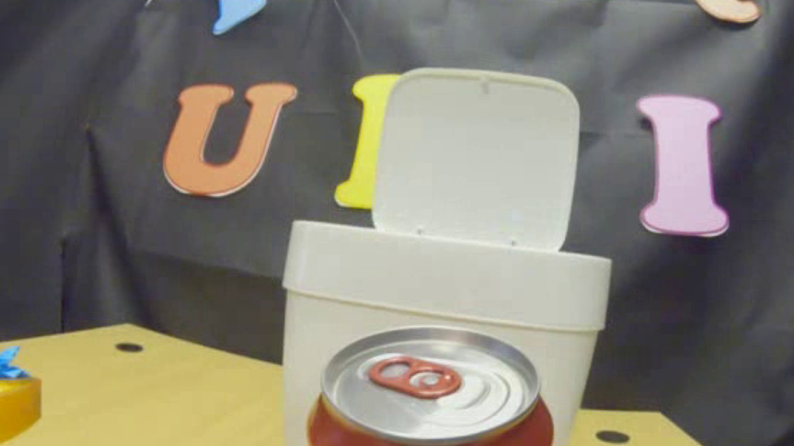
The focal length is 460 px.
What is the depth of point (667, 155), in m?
0.737
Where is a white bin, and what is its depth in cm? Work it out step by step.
Position in the image: (461, 266)
Edges: (286, 264), (610, 264)
Size in the image = 610 - 286 = 324 px
Real size ≈ 19.3 cm
Depth = focal length * real size / size in the image = 460 * 19.3 / 324 = 27.4 cm
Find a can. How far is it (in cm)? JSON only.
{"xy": [428, 430], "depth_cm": 9.5}
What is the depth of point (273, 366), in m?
0.823
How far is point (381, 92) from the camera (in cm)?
85.8
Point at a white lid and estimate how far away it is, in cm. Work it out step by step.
Position in the image: (479, 130)
Edges: (379, 145), (575, 167)
Size in the image = sqrt((575 - 379)^2 + (167 - 145)^2) = 197 px
Real size ≈ 19.7 cm
Depth = focal length * real size / size in the image = 460 * 19.7 / 197 = 46.0 cm
